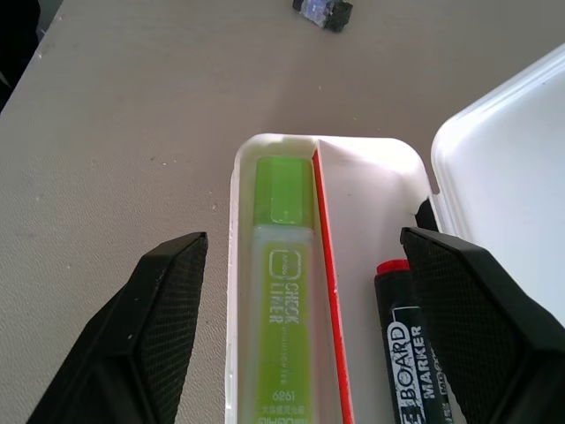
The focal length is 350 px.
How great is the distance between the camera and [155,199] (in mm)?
161

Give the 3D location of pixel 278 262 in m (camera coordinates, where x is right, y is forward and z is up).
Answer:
(0.001, 0.133, -0.020)

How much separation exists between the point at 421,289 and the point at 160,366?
0.069 m

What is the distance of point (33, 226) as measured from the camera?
0.152m

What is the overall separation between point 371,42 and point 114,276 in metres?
0.200

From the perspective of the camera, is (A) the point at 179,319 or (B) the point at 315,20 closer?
(A) the point at 179,319

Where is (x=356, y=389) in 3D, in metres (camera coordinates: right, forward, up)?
(0.029, 0.125, -0.065)

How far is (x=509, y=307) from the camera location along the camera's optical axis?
0.062m

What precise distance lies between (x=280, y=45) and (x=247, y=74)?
3.2cm

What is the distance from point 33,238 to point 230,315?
0.097 metres

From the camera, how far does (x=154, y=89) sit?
19.0 cm

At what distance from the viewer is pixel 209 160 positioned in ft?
0.566

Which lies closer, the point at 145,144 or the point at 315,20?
the point at 145,144

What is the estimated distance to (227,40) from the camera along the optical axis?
0.211m

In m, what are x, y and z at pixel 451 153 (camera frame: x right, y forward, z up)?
(0.077, 0.152, 0.026)

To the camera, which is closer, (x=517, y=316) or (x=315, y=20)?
(x=517, y=316)

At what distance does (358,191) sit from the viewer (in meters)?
0.160

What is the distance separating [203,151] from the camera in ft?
0.573

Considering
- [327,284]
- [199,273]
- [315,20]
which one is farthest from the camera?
[315,20]

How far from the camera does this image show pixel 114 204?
0.159m

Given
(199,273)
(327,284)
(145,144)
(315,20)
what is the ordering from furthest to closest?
(315,20)
(145,144)
(327,284)
(199,273)

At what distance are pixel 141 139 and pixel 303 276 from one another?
4.28 inches

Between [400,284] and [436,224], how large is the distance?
32mm
